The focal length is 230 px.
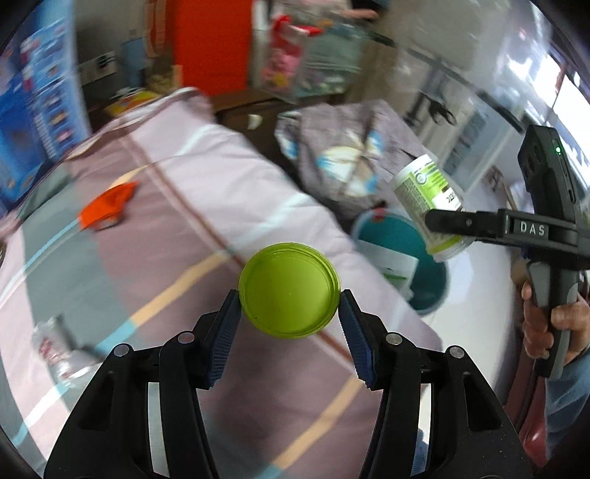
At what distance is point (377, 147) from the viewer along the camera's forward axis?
41.8cm

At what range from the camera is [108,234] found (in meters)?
0.240

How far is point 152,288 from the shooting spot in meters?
0.217

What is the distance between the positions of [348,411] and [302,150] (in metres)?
0.473

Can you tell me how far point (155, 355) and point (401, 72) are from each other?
0.826 meters

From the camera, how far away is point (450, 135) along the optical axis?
1.067 m

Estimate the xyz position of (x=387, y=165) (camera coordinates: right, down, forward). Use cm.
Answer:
(21.7, -16.3, 44.7)

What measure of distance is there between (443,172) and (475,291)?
0.981 metres

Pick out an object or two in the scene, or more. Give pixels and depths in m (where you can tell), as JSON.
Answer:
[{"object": "red box", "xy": [214, 44]}, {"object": "teal bin", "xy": [431, 272], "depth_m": 0.426}, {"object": "lime green lid", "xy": [288, 290], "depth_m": 0.120}, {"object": "orange wrapper", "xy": [107, 207], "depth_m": 0.204}, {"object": "clear wrapper", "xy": [55, 346]}, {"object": "bottle", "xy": [423, 195], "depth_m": 0.162}]

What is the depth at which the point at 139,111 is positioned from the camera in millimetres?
331

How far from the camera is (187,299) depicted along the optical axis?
0.220 meters

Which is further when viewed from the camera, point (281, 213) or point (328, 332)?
point (281, 213)

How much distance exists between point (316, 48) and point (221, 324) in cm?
65.8

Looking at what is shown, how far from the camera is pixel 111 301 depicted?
195 millimetres

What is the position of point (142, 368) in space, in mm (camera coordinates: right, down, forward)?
(-53, 47, 61)

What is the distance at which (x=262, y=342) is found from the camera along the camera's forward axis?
208 mm

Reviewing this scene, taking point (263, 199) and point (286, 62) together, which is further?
point (286, 62)

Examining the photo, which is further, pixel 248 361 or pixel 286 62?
pixel 286 62
